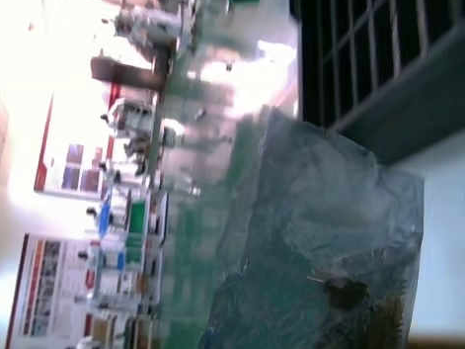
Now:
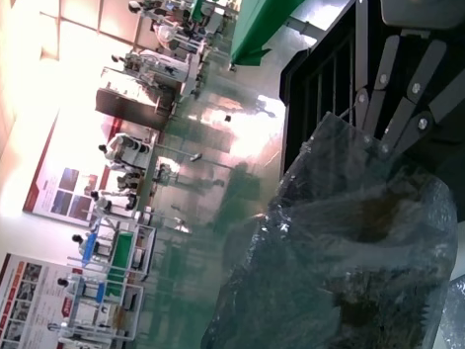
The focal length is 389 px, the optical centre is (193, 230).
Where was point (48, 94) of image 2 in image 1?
[42, 68]
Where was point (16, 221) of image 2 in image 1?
[29, 202]
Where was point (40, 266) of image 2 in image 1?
[59, 242]
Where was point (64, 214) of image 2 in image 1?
[75, 188]
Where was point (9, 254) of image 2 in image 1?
[27, 234]
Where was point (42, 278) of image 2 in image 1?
[63, 254]
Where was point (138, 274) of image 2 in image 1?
[155, 239]
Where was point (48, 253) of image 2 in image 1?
[65, 229]
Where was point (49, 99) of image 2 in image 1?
[44, 73]
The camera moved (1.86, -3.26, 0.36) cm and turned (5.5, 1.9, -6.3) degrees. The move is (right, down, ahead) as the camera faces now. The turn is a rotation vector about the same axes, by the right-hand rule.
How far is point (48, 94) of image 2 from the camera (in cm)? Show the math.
Match in image 1: (42, 68)
Lens distortion: small
Corrected for the turn = (42, 68) rotated by (-5.5, -1.9, 6.3) degrees = (49, 93)
Disparity in x = 49 − 48 = 1 px, too small to triangulate
Depth ≈ 761.6 cm
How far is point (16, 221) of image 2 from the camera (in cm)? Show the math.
Match in image 1: (29, 202)
Lens distortion: small
Corrected for the turn = (29, 202) rotated by (-5.5, -1.9, 6.3) degrees = (16, 220)
Disparity in y = 220 − 221 = -1 px, too small to triangulate
Depth ≈ 704.2 cm
